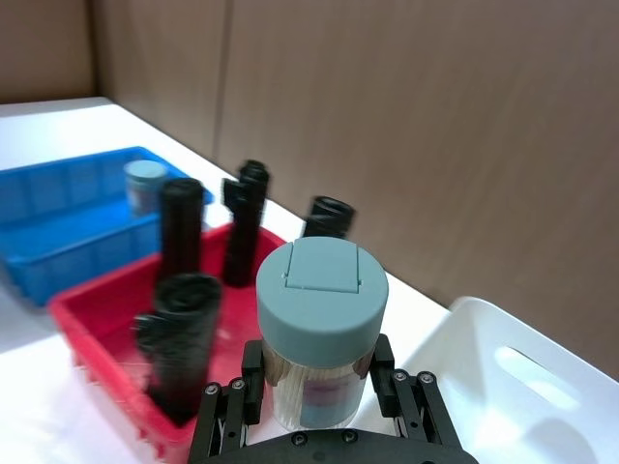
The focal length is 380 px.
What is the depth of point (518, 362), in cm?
40.1
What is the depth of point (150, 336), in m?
0.230
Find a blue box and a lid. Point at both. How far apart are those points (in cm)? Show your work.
Blue box: pixel (70, 231), depth ≈ 49.7 cm
Lid: pixel (321, 285), depth ≈ 13.0 cm
Offset in the image plane ≈ 31.8 cm
Depth offset = 49.7 - 13.0 = 36.7 cm
Distance = √(offset in the image plane² + depth offset²) = √(31.8² + 36.7²) = 48.6 cm
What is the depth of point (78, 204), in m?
0.536
